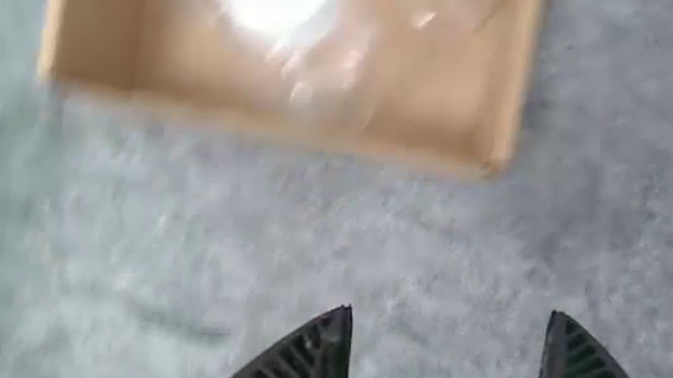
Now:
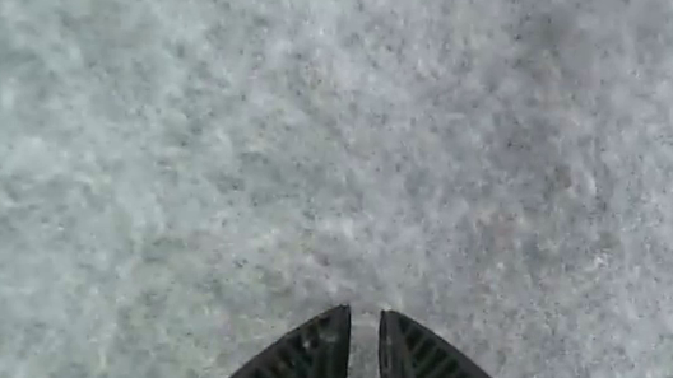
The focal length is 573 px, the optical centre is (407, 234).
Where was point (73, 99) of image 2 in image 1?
hidden
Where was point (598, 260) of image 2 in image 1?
out of view
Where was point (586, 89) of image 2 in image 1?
[585, 277]
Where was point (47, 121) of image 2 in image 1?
hidden
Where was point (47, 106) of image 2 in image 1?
hidden
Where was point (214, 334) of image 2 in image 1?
out of view
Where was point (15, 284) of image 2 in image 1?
out of view
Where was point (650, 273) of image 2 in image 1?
out of view
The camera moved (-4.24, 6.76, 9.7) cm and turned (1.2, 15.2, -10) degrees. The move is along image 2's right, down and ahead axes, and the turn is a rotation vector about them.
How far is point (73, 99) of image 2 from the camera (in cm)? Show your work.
Same point in image 1: hidden, so can't triangulate
Estimated depth ≈ 11.8 cm
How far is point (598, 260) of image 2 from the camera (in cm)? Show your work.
Same point in image 1: out of view, so can't triangulate
Estimated depth ≈ 15.2 cm
